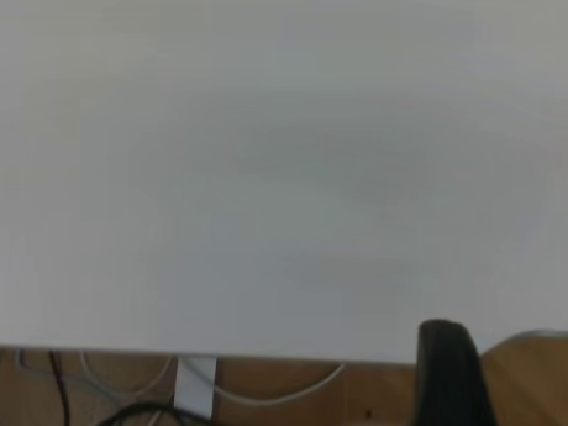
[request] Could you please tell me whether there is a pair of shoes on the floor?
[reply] No, there are no shoes on the floor.
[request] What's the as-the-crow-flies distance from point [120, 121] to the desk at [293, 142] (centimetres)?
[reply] ~11.7 centimetres
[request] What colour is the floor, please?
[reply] The floor is brown.
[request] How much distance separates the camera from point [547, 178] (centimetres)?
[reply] ~48.6 centimetres
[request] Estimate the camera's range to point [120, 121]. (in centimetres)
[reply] ~51.5 centimetres
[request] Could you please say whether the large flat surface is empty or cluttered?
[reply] Empty
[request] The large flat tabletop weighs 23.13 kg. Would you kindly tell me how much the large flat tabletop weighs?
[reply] The large flat tabletop weighs 23.13 kg.
